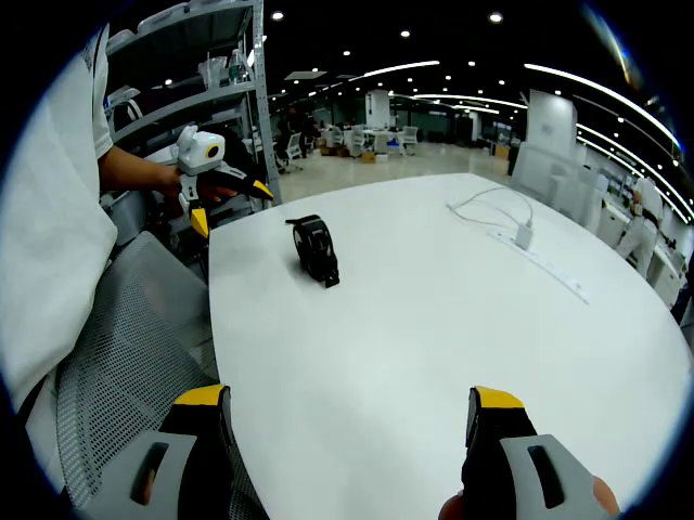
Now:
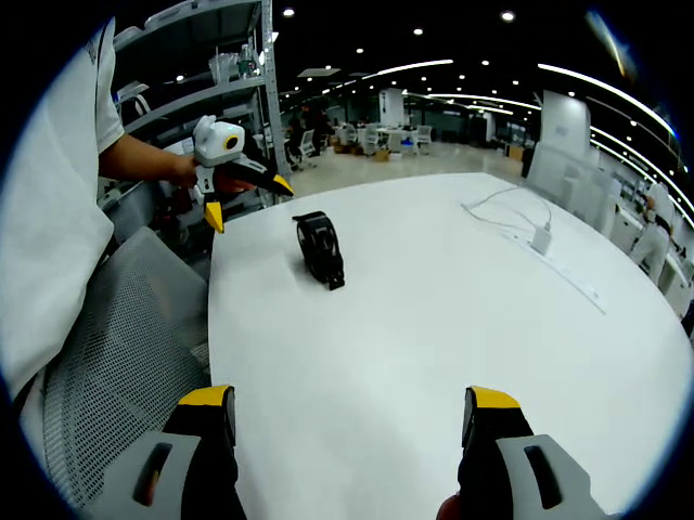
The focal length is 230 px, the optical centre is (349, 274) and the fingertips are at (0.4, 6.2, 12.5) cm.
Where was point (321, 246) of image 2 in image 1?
[317, 247]
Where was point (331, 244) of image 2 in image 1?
[326, 245]
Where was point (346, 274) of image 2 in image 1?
[341, 274]
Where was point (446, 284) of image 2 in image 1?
[434, 280]
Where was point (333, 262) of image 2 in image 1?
[328, 262]
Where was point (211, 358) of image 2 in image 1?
[216, 357]
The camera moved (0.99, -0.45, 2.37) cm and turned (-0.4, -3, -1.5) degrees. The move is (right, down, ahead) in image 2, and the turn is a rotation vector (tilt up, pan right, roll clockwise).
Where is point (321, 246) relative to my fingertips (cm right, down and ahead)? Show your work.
Same point in image 1: (317, 247)
Lens distortion: small
Without the rotation = (317, 247) rotated by (0.4, 3, 1.5) degrees = (330, 245)
Parallax in x = 330 - 321 = 9 px, too small to triangulate
Depth by eye ≈ 30.7 cm
Right of the camera = (x - centre x) × depth / focal length = (321 - 349) × 30.7 / 230 = -3.7 cm
Down from the camera = (y - centre y) × depth / focal length = (246 - 274) × 30.7 / 230 = -3.7 cm
From the fingertips = (right, down, depth) - fingertips = (-3.7, -3.7, 30.7) - (0.4, 6.2, 12.5) = (-4.1, -9.9, 18.2) cm
Between the fingers? no
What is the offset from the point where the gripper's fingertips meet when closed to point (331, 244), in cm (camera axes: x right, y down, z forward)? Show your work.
Same point in image 1: (326, 245)
Lens distortion: small
Without the rotation = (326, 245) rotated by (0.4, 3, 1.5) degrees = (339, 243)
Parallax in x = 339 - 331 = 8 px, too small to triangulate
Depth by eye ≈ 31.3 cm
Right of the camera = (x - centre x) × depth / focal length = (331 - 349) × 31.3 / 230 = -2.4 cm
Down from the camera = (y - centre y) × depth / focal length = (244 - 274) × 31.3 / 230 = -4.1 cm
From the fingertips = (right, down, depth) - fingertips = (-2.4, -4.1, 31.3) - (0.4, 6.2, 12.5) = (-2.8, -10.3, 18.8) cm
Between the fingers? no
